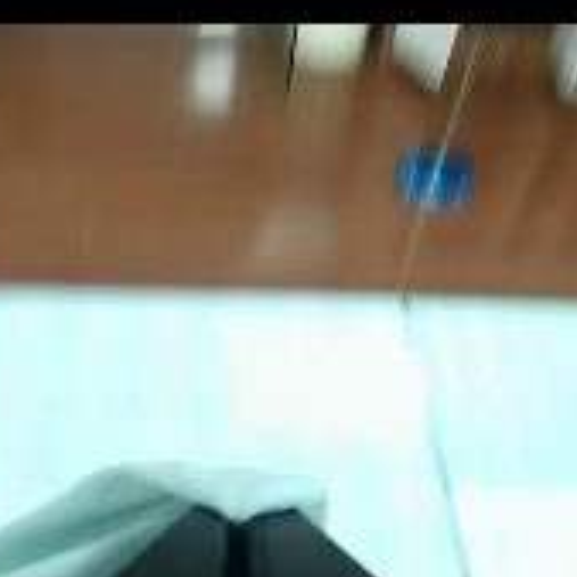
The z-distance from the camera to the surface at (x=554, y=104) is 124.5 centimeters.
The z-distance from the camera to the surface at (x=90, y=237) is 94.2 centimeters.
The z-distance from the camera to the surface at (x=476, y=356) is 90.0 centimeters.
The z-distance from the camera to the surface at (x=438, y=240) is 101.7 centimeters.
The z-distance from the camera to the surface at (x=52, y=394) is 78.7 centimeters.
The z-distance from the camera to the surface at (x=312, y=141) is 111.4 centimeters.
